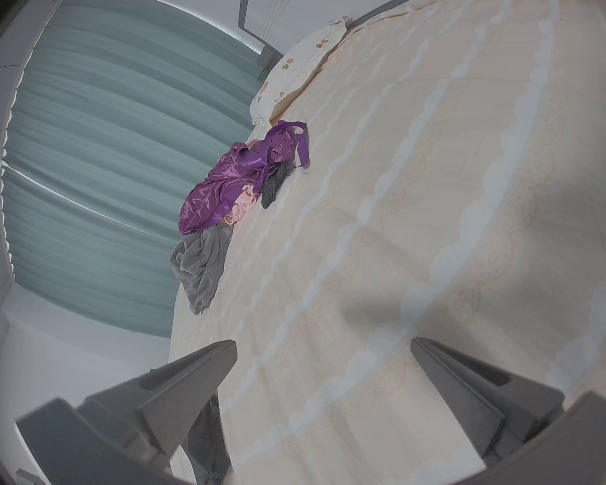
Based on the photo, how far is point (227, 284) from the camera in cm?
36.1

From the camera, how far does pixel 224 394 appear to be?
0.232 m

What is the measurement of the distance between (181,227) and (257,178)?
0.764 ft

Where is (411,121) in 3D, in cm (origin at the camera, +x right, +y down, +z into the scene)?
(9.1, -10.5, 13.4)

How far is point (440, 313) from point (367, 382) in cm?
6.0

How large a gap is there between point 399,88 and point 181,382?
0.281m

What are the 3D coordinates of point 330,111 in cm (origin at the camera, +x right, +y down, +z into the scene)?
(4.0, -20.7, 26.8)

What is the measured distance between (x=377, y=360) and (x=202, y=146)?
1.652 m

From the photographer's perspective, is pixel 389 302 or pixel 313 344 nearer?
pixel 389 302

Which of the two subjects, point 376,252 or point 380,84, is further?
point 380,84

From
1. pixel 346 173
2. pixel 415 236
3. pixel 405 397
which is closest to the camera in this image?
pixel 405 397

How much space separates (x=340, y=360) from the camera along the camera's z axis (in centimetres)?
11.6

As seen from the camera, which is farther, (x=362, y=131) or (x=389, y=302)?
(x=362, y=131)

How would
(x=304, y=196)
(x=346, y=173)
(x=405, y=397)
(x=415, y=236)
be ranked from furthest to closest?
(x=304, y=196)
(x=346, y=173)
(x=415, y=236)
(x=405, y=397)

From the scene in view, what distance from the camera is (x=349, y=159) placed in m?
0.188

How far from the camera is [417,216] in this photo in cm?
11.0

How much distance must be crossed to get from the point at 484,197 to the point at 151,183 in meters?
1.832

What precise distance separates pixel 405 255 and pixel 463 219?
0.040m

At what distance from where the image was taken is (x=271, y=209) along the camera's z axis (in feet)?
1.005

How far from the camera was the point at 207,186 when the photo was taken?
0.437 meters

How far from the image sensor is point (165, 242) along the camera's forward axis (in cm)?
158.0

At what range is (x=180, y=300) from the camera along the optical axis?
1.088 m

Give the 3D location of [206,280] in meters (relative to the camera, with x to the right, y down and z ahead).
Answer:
(-0.218, 0.083, 0.404)
